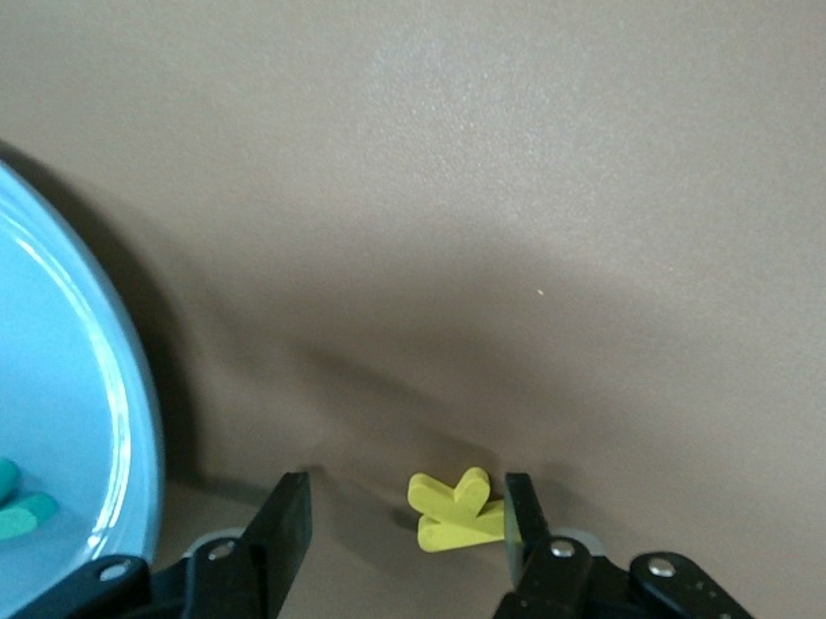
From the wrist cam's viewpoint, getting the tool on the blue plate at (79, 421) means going up.
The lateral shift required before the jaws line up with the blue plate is 0.097 m to the left.
